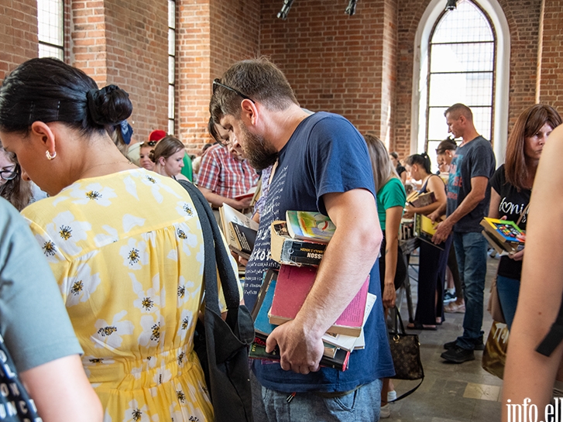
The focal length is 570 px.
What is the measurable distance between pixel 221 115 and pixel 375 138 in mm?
2172

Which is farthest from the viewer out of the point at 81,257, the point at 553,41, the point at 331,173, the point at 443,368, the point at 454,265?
the point at 553,41

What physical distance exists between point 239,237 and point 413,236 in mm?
3546

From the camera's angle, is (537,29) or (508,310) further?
(537,29)

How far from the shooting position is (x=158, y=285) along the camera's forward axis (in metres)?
1.27

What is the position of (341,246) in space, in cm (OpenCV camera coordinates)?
(15, 9, 146)

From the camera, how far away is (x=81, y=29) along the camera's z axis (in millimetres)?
6744

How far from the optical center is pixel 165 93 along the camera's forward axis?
8.09 metres

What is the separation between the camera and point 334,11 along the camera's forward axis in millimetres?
10281

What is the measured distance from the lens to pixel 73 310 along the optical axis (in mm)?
1155

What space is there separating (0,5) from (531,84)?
9819 millimetres

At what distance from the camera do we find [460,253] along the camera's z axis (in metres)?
4.90

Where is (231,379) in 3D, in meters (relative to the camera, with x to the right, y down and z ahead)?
(-0.12, 0.41, 1.40)

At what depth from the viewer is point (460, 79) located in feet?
41.1

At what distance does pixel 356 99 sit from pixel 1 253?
9986 mm

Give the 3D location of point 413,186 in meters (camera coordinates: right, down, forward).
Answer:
(2.14, -0.40, 9.36)

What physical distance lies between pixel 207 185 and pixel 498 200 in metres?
2.49

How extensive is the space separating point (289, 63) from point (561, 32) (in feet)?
15.8

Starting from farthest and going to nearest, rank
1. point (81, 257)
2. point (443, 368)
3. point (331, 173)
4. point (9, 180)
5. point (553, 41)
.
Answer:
point (553, 41) > point (443, 368) > point (9, 180) > point (331, 173) > point (81, 257)

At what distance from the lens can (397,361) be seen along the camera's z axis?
266 cm

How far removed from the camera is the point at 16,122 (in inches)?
49.1

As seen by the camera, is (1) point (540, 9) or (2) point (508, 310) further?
(1) point (540, 9)

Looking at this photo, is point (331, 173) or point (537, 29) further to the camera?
point (537, 29)
